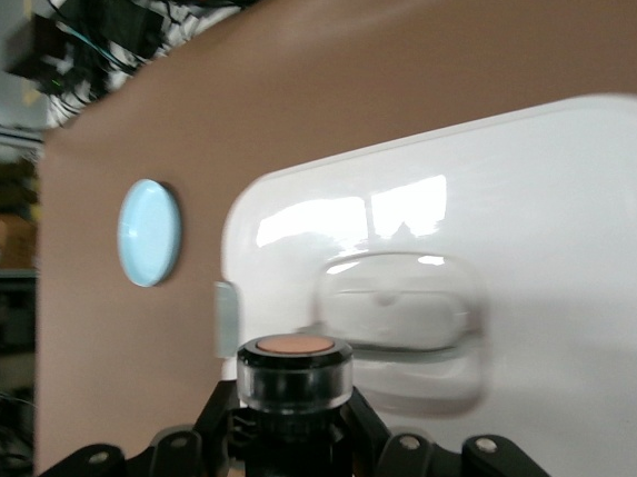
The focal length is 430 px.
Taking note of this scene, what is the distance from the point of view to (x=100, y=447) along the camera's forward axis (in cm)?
10.9

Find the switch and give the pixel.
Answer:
[292,374]

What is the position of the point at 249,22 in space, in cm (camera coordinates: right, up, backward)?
(-9.7, 30.4, -60.9)

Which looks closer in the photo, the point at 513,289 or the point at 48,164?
the point at 513,289

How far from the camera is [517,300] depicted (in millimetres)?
217

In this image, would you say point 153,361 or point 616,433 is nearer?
point 616,433

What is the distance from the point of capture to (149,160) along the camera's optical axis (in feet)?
2.547

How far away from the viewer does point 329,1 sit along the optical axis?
51.4 cm

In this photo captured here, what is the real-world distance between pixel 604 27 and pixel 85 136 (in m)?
0.996

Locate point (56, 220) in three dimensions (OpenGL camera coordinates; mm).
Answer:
(-661, 44, -1075)

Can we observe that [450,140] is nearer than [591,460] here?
No

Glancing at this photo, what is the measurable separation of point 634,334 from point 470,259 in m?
0.080

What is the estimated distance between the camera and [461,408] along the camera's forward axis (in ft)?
0.764

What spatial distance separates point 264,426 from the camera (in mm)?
120

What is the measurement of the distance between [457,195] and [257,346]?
6.13 inches

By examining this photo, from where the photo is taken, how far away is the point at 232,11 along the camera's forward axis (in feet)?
2.087

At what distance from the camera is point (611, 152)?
19.3 centimetres

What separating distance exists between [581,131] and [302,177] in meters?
0.178
